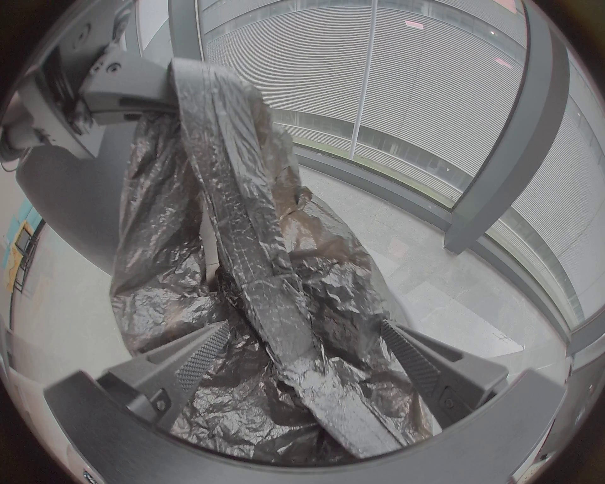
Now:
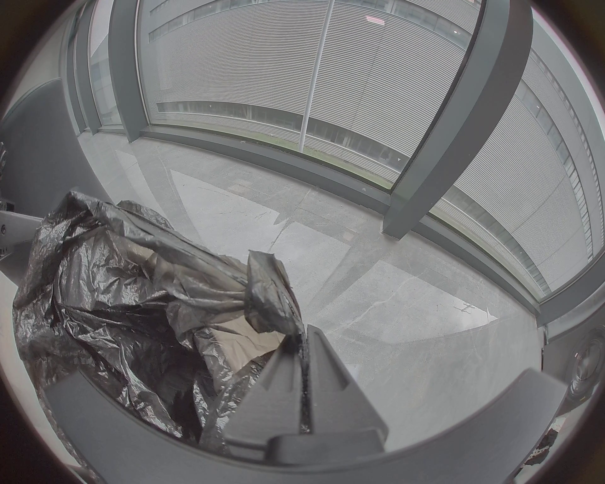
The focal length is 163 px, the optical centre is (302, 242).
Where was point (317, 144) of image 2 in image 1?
[389, 162]
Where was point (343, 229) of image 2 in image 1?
[412, 242]
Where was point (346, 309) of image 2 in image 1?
[415, 310]
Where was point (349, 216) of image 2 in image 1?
[416, 230]
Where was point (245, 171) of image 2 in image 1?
[323, 182]
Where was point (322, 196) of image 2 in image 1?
[393, 210]
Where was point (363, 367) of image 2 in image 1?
hidden
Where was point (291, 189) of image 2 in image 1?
[367, 202]
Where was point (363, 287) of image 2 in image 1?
[428, 293]
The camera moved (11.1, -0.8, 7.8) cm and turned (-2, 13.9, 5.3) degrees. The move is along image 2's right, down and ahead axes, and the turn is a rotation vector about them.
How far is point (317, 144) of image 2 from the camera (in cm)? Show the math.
Match in image 1: (389, 162)
Lens distortion: too large to triangulate
Depth: about 50.5 cm
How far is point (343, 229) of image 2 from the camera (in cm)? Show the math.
Match in image 1: (412, 242)
Lens distortion: too large to triangulate
Depth: about 44.5 cm
